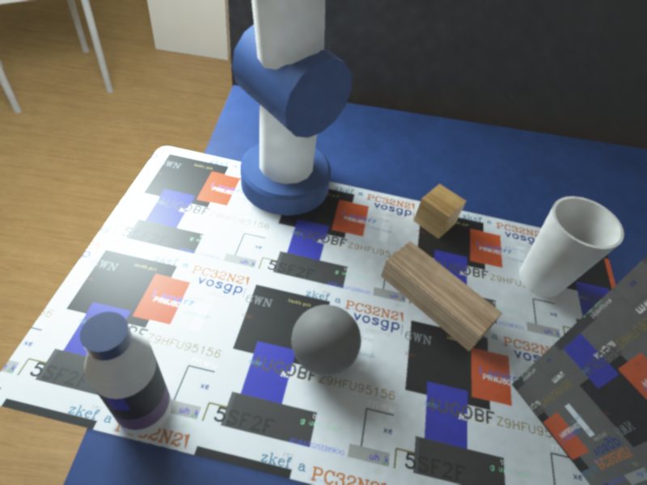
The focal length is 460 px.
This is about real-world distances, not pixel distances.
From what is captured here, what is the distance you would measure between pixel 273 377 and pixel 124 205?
0.945 ft

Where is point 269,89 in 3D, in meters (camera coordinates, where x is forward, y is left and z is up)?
(0.461, 0.054, 0.153)

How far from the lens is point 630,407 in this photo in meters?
0.352

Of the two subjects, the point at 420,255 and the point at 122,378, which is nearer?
the point at 122,378

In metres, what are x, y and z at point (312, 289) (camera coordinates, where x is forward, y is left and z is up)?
(0.517, 0.012, -0.053)

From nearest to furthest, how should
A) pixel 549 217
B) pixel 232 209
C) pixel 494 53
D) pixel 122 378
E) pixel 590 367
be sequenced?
pixel 122 378
pixel 590 367
pixel 549 217
pixel 232 209
pixel 494 53

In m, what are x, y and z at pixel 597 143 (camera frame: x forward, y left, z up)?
(0.764, -0.454, 0.164)

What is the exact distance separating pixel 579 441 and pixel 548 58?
55.8 centimetres

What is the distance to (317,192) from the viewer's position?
572mm

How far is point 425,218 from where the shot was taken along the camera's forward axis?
1.918 ft

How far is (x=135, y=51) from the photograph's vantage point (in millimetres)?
2345

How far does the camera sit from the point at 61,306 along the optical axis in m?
0.470

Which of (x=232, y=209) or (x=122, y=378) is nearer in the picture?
(x=122, y=378)

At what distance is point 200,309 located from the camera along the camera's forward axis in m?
0.485

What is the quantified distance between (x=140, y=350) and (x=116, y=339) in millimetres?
30

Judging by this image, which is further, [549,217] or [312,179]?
[312,179]

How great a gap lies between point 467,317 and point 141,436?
0.330 metres

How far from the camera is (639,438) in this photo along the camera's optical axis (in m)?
0.354

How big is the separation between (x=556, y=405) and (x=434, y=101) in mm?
529

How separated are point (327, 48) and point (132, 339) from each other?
56.9 cm

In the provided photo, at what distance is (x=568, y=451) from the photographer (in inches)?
16.77

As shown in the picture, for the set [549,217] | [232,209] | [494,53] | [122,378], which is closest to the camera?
[122,378]

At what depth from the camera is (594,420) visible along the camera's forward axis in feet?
1.272
